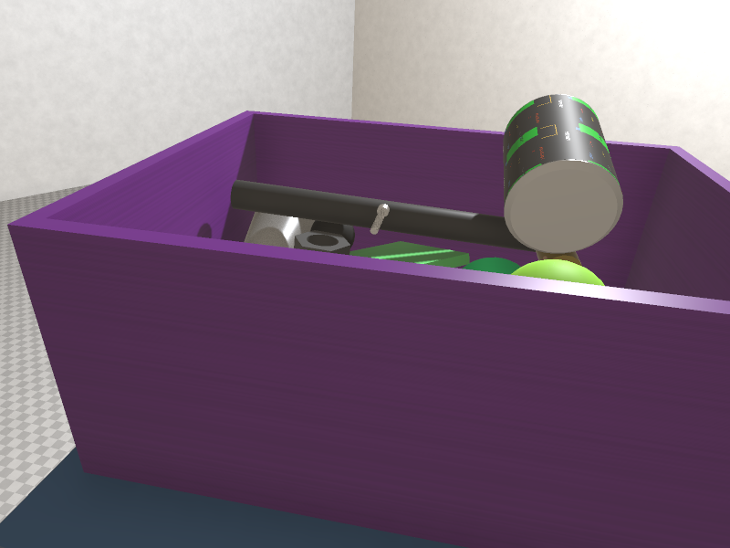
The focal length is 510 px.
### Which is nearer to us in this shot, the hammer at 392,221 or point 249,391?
point 249,391

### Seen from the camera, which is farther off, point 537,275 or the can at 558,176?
can at 558,176

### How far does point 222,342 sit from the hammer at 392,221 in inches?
7.8

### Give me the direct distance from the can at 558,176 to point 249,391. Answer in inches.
8.9

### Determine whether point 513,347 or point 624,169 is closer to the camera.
point 513,347

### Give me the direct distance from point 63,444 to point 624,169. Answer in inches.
57.0

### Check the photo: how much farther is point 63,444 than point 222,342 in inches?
42.6

